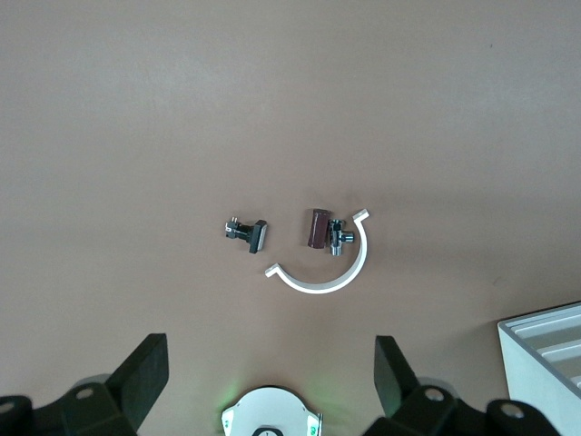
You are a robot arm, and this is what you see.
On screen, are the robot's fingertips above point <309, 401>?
yes
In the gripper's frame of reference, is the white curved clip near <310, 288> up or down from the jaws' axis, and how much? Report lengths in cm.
down 8.9 centimetres
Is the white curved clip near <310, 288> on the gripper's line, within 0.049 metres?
no
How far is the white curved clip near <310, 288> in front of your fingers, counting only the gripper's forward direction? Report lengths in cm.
around 43.1 centimetres
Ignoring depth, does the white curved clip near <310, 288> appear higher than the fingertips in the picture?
yes
